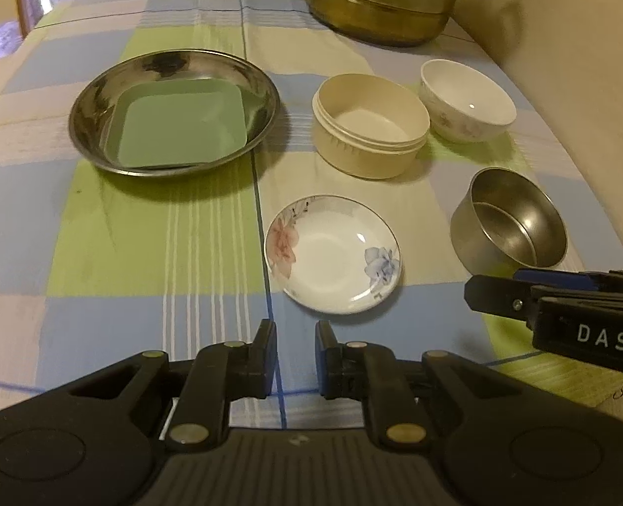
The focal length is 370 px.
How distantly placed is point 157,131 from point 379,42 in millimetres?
386

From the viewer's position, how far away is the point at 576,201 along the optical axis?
40.5cm

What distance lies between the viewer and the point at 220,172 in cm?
33.3

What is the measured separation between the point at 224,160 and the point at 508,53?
60.4 cm

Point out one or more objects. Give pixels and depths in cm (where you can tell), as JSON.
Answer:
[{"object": "checked tablecloth", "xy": [134, 246], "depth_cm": 27.6}, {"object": "small floral saucer", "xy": [333, 256], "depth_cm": 30.1}, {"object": "cream round container", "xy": [370, 124], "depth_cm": 40.2}, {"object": "white floral bowl", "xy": [467, 107]}, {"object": "steel plate", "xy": [94, 122], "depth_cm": 31.4}, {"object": "green square plate", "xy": [179, 127], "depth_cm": 35.1}]

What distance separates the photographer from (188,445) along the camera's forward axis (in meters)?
0.056

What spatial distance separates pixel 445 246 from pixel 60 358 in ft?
1.099

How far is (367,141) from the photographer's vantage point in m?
0.313

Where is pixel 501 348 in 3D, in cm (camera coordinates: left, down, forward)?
(-16.1, 8.3, 27.9)

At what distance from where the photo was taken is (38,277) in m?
0.243

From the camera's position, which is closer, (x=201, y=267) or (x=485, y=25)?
(x=201, y=267)

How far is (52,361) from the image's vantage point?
0.701 feet

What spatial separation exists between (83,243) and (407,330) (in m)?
0.272

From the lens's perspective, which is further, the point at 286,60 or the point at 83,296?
the point at 286,60

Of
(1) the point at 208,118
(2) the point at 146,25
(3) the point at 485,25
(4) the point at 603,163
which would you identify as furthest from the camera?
(3) the point at 485,25

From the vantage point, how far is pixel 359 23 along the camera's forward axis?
0.486 m

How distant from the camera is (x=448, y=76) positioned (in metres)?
0.409

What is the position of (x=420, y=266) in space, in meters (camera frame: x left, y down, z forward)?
(-0.094, 0.012, 0.311)
